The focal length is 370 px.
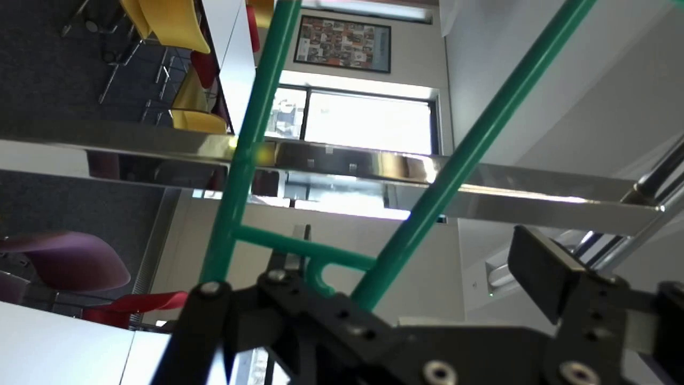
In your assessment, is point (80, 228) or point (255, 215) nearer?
point (80, 228)

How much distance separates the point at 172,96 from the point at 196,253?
4.668 ft

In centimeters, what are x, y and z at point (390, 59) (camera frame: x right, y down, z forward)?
(68.8, -169.4, 467.8)

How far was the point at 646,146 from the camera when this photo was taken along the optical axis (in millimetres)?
1158

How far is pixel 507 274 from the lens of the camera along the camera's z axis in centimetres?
192.8

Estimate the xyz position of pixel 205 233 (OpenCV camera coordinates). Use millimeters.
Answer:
(-1237, 396, 3454)

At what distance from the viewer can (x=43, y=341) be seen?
0.928m

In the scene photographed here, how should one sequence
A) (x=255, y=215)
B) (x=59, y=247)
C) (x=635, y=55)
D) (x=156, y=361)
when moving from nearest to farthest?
(x=59, y=247), (x=635, y=55), (x=156, y=361), (x=255, y=215)

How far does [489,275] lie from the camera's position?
208.3 cm

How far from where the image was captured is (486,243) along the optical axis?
2.170m

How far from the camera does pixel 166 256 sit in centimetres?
334.2

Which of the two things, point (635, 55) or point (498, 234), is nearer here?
point (635, 55)

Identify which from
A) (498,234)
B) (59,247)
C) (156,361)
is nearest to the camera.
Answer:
(59,247)

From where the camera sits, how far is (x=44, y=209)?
6.168ft

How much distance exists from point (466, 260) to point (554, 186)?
2.372 metres

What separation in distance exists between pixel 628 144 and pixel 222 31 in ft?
6.519

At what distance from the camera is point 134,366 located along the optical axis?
4.722ft

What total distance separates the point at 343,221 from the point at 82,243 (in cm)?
269.6

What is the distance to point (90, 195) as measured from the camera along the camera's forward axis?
2.243m

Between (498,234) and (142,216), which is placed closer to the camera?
(498,234)

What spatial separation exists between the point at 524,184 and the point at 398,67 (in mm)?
4748

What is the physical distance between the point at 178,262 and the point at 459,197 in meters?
3.523

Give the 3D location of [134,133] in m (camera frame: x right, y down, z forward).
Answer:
(-0.112, -0.032, 0.202)
